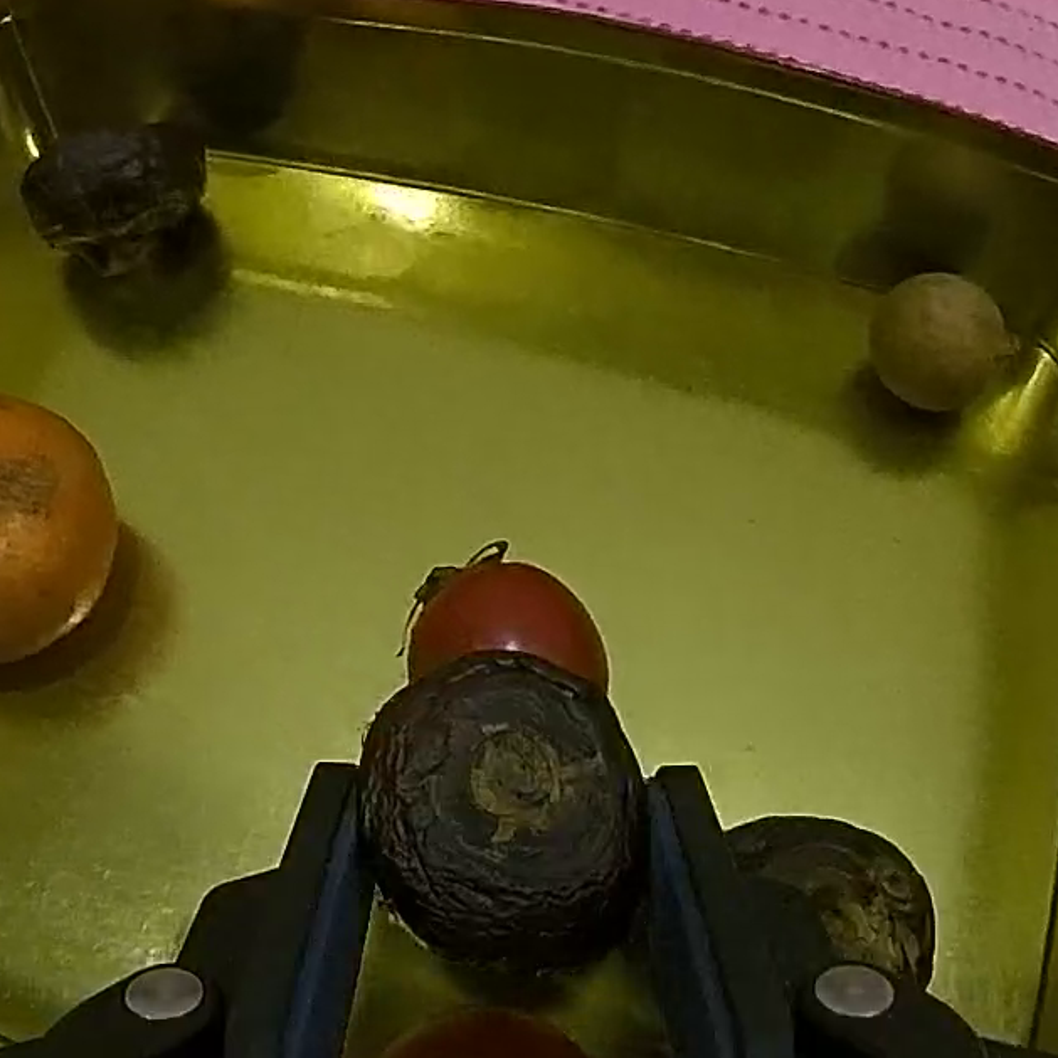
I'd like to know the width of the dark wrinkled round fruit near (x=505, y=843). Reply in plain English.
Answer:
Measured across, the dark wrinkled round fruit near (x=505, y=843) comes to 3.1cm.
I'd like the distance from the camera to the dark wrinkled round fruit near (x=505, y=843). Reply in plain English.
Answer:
From the lens, the dark wrinkled round fruit near (x=505, y=843) is about 10.6cm away.
